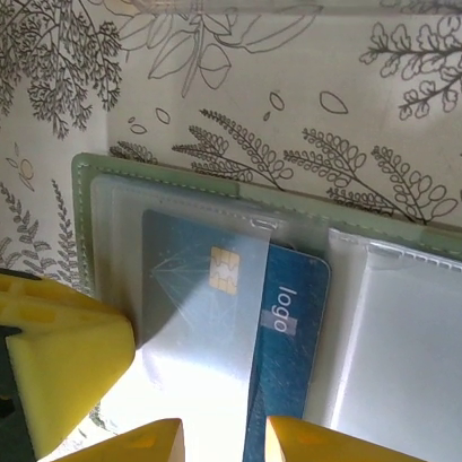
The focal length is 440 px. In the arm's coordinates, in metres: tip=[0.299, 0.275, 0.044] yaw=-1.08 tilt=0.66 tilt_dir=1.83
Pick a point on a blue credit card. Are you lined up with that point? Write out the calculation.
Blue credit card: pixel (290, 339)
Spot straight below the gripper: (278, 391)
Offset right in the picture ≈ 0.003 m
Offset up in the picture ≈ 0.016 m
Picture right, in the arm's axes = (cos(yaw), sin(yaw)) = (cos(-1.08), sin(-1.08)) = (0.471, -0.882)
Picture up, in the arm's axes = (-sin(yaw), cos(yaw)) = (0.882, 0.471)
Move = offset right × picture right + offset up × picture up = 0.003 × (0.471, -0.882) + 0.016 × (0.882, 0.471) = (0.016, 0.005) m
Target = tip + move = (0.299, 0.275) + (0.016, 0.005) = (0.315, 0.280) m
Length of the move = √(0.016² + 0.005²) = 0.017 m
Lined up (within 0.02 m)? 0.017 < 0.02, so yes
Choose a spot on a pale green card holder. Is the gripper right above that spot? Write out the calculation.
Pale green card holder: pixel (86, 216)
Spot straight below the gripper: (278, 391)
Offset right in the picture ≈ -0.068 m
Offset up in the picture ≈ 0.039 m
Picture right, in the arm's axes = (cos(yaw), sin(yaw)) = (cos(-1.08), sin(-1.08)) = (0.471, -0.882)
Picture up, in the arm's axes = (-sin(yaw), cos(yaw)) = (0.882, 0.471)
Move = offset right × picture right + offset up × picture up = -0.068 × (0.471, -0.882) + 0.039 × (0.882, 0.471) = (0.002, 0.078) m
Target = tip + move = (0.299, 0.275) + (0.002, 0.078) = (0.301, 0.353) m
Length of the move = √(0.002² + 0.078²) = 0.078 m
Lined up (within 0.02 m)? 0.078 ≥ 0.02, so no
